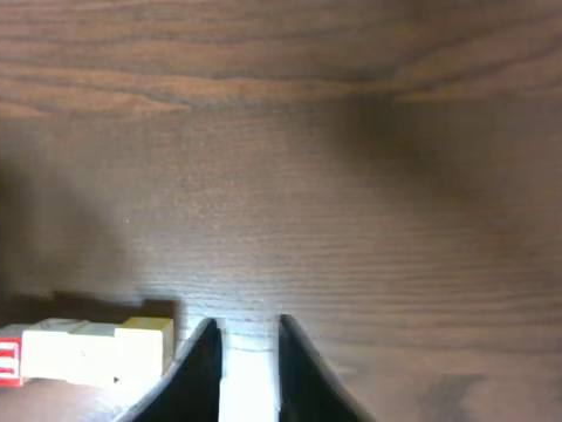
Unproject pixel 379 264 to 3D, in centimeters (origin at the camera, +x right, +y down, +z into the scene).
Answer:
(6.5, 3.5, 25.9)

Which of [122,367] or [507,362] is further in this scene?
[507,362]

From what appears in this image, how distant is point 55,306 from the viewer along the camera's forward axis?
0.255 m

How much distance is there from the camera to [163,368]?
0.231 metres

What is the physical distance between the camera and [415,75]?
0.864ft

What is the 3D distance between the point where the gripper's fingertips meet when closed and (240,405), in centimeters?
18.9

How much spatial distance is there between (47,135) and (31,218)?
6.2 cm

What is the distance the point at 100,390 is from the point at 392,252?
0.223m

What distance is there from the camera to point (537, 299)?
26.0 cm

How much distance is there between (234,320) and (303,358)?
7.56 inches

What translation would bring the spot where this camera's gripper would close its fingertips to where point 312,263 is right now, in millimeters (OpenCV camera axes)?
(30, 0, 164)

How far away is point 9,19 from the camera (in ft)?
0.858

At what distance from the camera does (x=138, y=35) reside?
0.262m

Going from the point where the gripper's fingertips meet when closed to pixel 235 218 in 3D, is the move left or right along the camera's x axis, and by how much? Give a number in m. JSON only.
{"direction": "left", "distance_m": 0.021}

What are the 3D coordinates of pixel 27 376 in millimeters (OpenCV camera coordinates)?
(-160, 105, 223)

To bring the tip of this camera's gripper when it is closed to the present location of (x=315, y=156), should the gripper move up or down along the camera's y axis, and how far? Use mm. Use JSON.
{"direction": "up", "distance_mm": 71}

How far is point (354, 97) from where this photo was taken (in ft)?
0.861

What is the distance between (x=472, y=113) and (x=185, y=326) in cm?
23.9

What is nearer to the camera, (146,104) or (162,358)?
(162,358)

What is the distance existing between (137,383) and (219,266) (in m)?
0.100

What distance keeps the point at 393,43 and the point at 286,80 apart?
7.6 centimetres

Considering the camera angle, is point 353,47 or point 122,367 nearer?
point 122,367

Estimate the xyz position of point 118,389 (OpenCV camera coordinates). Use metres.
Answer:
(-0.113, 0.125, 0.254)

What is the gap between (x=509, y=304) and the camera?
260 millimetres

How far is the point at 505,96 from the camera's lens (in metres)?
0.263
